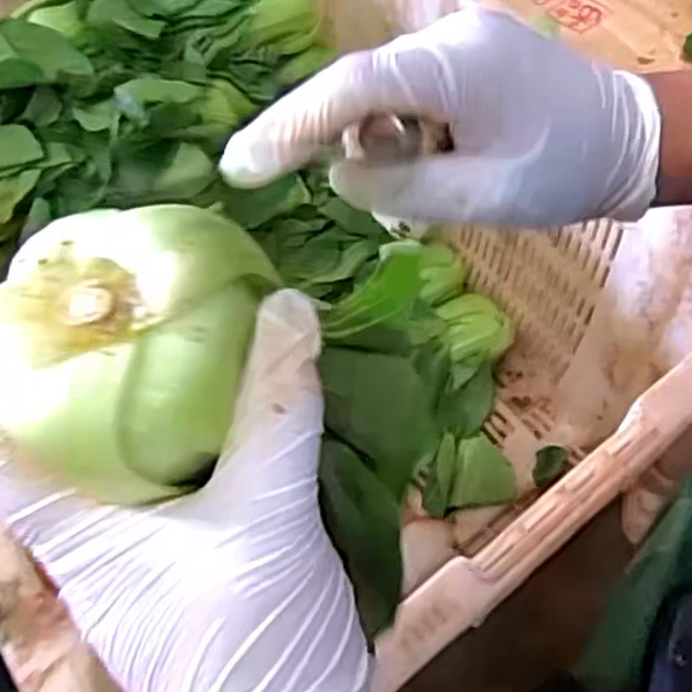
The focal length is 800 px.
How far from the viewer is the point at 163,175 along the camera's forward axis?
70.5cm

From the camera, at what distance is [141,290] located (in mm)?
196

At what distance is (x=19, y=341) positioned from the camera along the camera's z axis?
0.199 meters

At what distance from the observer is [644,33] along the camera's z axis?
41.16 inches

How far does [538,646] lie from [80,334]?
62.3cm

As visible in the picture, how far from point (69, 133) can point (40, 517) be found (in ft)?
1.865

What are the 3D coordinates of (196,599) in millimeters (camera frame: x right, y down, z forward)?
(-34, 57, 201)

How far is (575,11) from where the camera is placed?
1.079 m

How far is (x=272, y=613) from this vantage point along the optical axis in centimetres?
19.8

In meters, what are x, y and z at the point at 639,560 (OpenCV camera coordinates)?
(0.189, 0.133, 0.529)

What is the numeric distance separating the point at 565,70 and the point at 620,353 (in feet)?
1.442

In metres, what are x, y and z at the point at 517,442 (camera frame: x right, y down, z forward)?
(0.164, 0.086, 0.770)

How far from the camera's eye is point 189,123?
69.7cm

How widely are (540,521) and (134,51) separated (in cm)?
55.7

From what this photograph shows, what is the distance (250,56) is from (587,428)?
0.467 metres

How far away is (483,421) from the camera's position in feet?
2.532

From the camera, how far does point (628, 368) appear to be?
653 millimetres
